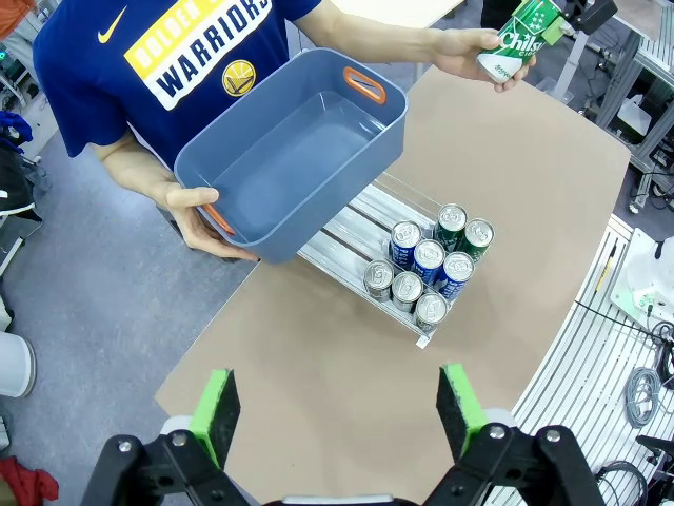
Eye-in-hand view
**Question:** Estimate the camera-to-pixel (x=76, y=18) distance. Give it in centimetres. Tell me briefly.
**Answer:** The camera is 36.9 centimeters from pixel (x=76, y=18).

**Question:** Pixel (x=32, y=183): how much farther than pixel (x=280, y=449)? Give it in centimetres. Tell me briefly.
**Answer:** About 136.6 centimeters.

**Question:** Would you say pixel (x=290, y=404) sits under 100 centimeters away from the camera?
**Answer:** yes

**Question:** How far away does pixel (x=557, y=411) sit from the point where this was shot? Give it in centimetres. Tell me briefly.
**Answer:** 73.1 centimeters or so.

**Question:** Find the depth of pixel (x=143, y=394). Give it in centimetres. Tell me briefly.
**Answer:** Around 159.8 centimeters.

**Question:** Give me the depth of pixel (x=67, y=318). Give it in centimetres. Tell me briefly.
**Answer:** Its depth is about 178.3 centimeters.

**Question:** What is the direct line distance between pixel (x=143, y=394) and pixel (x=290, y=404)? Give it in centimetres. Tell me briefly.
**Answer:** 130.5 centimeters or so.

